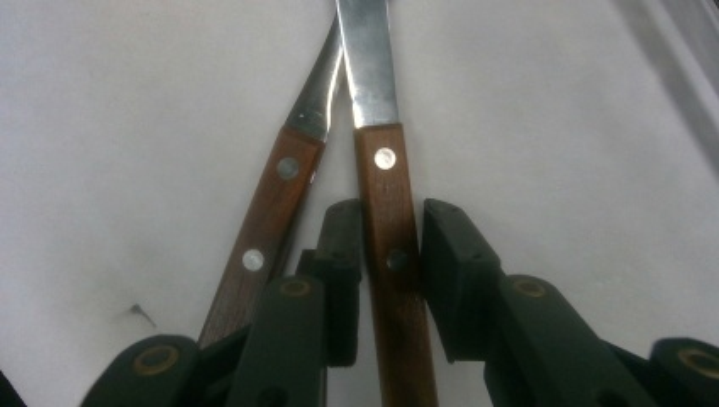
Seen from the camera, the knife seen at (390, 255) lies at a depth of 9cm.
The z-distance from the camera to the spot at (492, 314) is 6cm.
As the crow flies, the spot at (702, 185) to the knife seen at (390, 255) is 10cm.
The 3D distance between the spot at (492, 314) and the spot at (297, 119) comes to 7cm.
